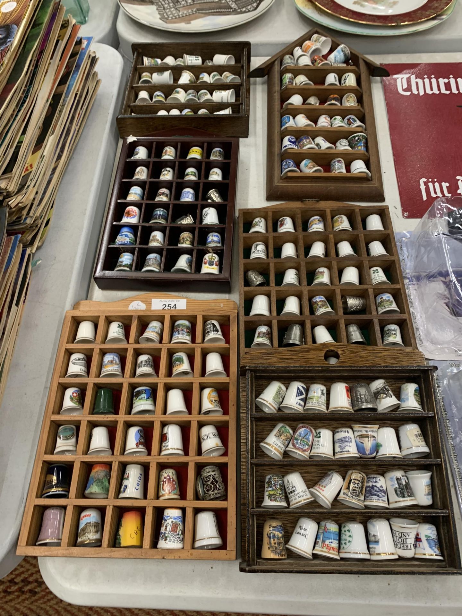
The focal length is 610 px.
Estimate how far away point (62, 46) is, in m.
0.64
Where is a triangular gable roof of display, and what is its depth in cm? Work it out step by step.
Position in the image: (307, 36)
Edge pixels: (254, 68), (385, 68)
Apparent size = 385 − 254 = 131 px
Real size ≈ 16.6 cm
Depth = focal length × real size ÷ apparent size = 610 × 16.6 ÷ 131 = 77.3 cm
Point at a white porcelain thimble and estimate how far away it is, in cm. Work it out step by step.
Position in the image: (327, 488)
Edge pixels: (318, 502), (337, 473)
Apparent size = √((337 − 318)² + (502 − 473)²) = 35 px
Real size ≈ 2.8 cm
Depth = focal length × real size ÷ apparent size = 610 × 2.8 ÷ 35 = 48.8 cm
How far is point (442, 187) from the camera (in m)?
0.69
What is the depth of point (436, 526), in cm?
47.8
